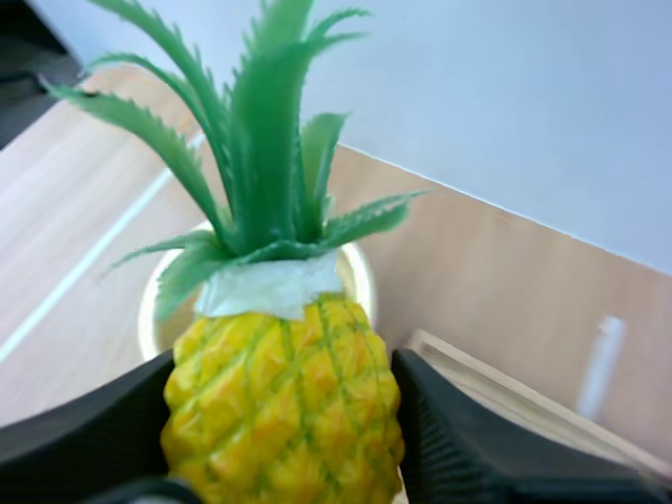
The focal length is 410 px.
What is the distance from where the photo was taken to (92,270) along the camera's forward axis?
40.0cm

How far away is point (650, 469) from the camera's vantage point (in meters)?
0.256

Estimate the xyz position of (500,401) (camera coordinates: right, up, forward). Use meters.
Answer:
(0.117, -0.106, 0.295)

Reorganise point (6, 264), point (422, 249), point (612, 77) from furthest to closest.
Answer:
1. point (6, 264)
2. point (422, 249)
3. point (612, 77)

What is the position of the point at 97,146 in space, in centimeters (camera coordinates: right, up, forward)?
(-28.7, 12.9, 48.1)

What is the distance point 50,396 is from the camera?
0.345m

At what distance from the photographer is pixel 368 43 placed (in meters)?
0.308

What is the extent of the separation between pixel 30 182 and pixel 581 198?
56.7 centimetres

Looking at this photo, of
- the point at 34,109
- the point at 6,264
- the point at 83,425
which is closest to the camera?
the point at 83,425

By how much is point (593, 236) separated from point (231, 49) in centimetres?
37.9

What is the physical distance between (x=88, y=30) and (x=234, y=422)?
63.7 cm

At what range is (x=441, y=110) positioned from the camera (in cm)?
32.4

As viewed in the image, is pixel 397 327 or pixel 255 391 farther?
pixel 397 327

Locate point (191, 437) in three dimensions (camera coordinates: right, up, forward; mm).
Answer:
(-32, -40, 89)

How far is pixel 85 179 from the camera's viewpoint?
1.504 feet

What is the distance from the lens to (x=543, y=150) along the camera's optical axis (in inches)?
11.86

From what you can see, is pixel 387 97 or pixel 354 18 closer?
pixel 354 18

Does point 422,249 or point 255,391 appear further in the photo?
point 422,249

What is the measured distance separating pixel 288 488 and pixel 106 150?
50.2cm

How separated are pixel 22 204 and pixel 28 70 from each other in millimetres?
1726

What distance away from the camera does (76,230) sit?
42.6 cm

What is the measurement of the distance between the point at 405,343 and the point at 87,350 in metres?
0.280

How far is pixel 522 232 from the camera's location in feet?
1.197
